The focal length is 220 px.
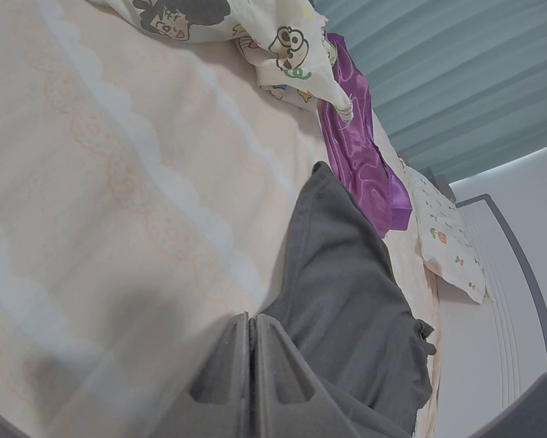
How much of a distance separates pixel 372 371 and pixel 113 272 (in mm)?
247

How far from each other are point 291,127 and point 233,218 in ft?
0.424

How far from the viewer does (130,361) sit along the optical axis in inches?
2.36

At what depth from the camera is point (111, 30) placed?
0.261ft

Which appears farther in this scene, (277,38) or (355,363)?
(355,363)

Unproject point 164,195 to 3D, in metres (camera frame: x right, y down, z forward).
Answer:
(-0.049, -0.010, 0.090)

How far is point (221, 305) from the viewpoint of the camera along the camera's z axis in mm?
96

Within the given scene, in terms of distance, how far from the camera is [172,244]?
87 mm

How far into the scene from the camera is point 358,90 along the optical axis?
28.0 cm

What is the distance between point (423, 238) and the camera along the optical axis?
2.145 feet

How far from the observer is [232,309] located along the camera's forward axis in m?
0.100

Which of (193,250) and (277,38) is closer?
(193,250)

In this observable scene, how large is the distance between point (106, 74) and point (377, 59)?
1.542 m

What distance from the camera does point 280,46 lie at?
0.140 m

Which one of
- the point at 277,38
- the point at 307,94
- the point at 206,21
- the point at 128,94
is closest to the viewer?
the point at 128,94

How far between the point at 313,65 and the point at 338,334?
217 millimetres

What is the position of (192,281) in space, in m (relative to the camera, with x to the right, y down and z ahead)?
(-0.035, 0.028, 0.089)

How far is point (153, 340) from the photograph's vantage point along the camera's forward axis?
6.9cm

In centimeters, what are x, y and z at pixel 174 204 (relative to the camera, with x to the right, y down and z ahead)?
(-4.5, -0.6, 9.2)

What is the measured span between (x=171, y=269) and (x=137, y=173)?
0.147 feet

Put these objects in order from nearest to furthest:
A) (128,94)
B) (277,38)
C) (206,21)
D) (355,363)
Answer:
1. (128,94)
2. (206,21)
3. (277,38)
4. (355,363)

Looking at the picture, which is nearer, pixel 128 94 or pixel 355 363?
pixel 128 94
